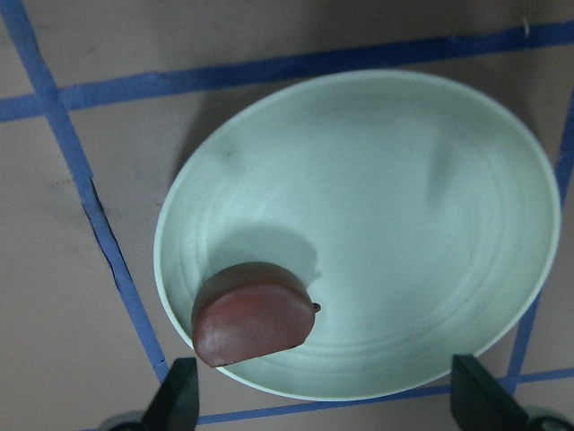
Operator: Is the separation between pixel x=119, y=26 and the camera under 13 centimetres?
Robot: Nope.
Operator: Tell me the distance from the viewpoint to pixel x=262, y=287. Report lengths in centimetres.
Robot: 20.0 centimetres.
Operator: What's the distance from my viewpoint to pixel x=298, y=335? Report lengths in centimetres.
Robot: 20.7 centimetres.
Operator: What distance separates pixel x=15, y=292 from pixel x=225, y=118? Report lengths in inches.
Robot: 6.2 inches.
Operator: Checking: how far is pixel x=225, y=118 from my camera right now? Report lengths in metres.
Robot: 0.189 metres.
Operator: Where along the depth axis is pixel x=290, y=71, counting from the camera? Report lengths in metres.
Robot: 0.180 metres.
